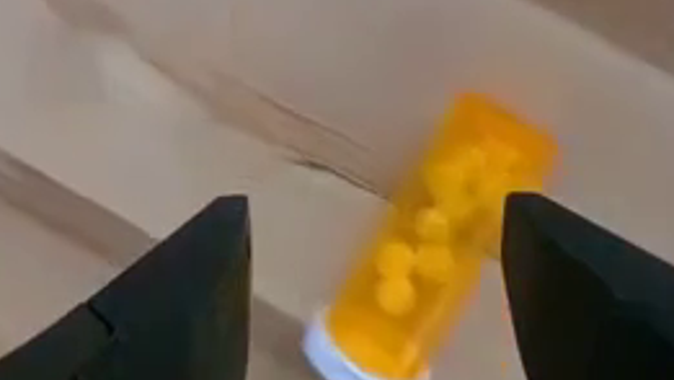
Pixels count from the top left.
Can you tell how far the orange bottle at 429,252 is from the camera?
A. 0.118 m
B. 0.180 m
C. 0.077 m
B.
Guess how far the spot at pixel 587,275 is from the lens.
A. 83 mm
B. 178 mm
A.
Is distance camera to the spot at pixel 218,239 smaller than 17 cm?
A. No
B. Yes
B.
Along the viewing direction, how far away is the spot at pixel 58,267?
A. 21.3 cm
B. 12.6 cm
A.
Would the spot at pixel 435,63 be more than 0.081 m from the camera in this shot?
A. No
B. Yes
B.
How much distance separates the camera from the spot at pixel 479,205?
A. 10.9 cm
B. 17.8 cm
B.
